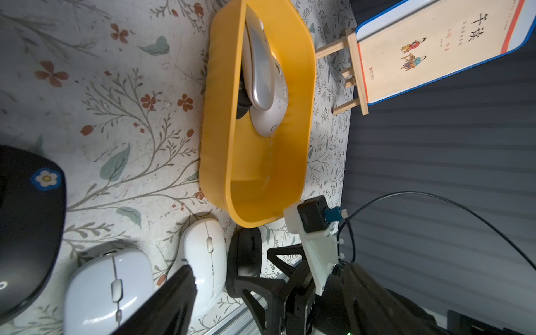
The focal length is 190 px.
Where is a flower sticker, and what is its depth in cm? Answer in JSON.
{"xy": [45, 178], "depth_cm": 11.3}
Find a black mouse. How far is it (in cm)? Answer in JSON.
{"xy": [244, 257], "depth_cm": 25.9}
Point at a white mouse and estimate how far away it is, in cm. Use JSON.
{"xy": [201, 244], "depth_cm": 20.0}
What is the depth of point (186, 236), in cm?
19.3
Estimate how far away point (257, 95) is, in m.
0.20
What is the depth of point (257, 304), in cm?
21.7
